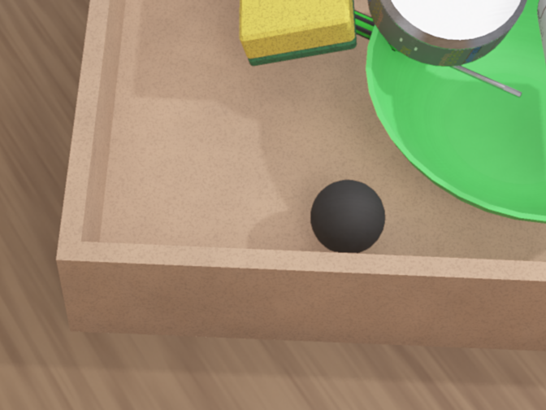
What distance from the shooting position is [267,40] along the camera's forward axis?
61.7 cm

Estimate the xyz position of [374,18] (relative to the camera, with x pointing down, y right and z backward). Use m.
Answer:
(-0.103, 0.056, -0.622)

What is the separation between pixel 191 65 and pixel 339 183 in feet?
0.448

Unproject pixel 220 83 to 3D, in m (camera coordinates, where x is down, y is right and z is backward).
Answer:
(-0.072, -0.031, -0.663)

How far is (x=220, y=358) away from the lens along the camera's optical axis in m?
0.573

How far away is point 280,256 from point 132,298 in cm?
7.8

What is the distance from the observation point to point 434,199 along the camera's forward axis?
2.066 feet

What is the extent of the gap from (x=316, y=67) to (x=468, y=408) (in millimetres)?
226

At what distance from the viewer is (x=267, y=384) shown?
0.567 metres

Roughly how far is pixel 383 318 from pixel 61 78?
246 mm

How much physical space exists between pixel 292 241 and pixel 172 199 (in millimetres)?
70

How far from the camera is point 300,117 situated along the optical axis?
654mm

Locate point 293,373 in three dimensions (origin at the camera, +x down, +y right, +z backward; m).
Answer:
(0.086, 0.011, -0.571)

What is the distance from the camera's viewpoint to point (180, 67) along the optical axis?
0.668 meters

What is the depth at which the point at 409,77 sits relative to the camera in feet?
2.146

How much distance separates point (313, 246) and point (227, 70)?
0.129m

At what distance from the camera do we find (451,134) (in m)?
0.649

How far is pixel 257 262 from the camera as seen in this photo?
518mm
